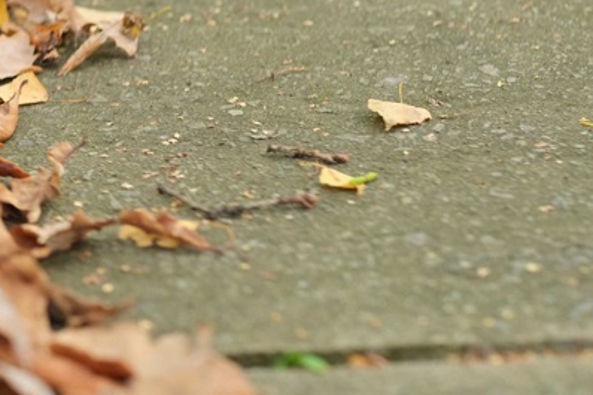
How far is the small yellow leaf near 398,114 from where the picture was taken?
Around 1023 millimetres
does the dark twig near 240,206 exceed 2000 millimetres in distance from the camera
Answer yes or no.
No
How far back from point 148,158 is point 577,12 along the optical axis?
Around 155 millimetres
